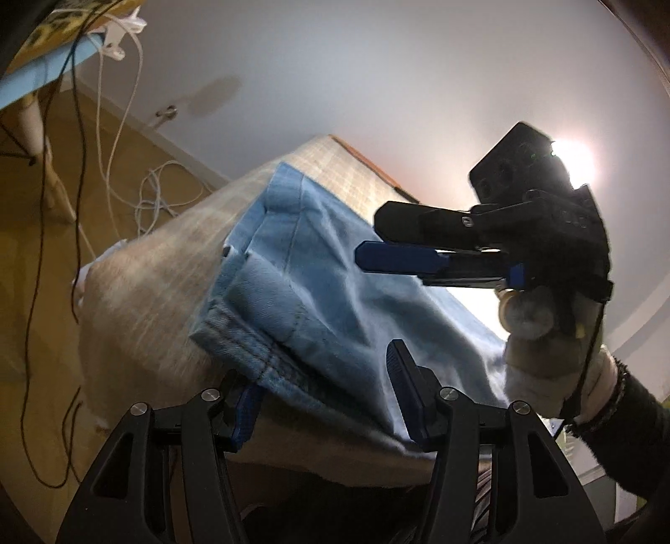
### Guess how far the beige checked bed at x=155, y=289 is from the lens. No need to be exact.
approx. 11 centimetres

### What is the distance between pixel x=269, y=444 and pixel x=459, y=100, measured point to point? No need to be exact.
approx. 63 centimetres

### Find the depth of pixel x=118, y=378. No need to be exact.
approx. 8 centimetres

